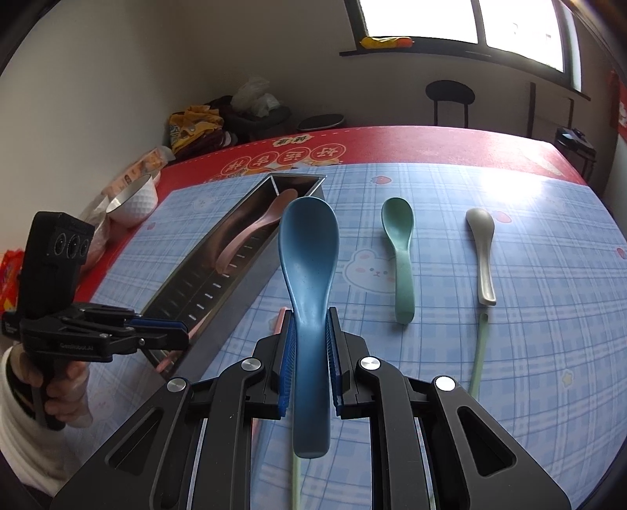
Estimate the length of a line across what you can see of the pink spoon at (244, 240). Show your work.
Real span ≈ 14.7 cm
Edges: (215, 269), (296, 190)
Apparent span = √((296 − 215)² + (269 − 190)²) = 113 px
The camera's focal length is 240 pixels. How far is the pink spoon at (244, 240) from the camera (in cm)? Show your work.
Distance from the camera = focal length × real span ÷ apparent span = 240 × 14.7 ÷ 113 = 31.2 cm
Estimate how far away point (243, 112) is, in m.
0.974
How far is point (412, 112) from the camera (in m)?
0.980
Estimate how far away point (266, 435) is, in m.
0.149
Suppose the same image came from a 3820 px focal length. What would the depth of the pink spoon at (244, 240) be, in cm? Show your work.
Distance from the camera = focal length × real span ÷ apparent span = 3820 × 14.7 ÷ 113 = 496.9 cm
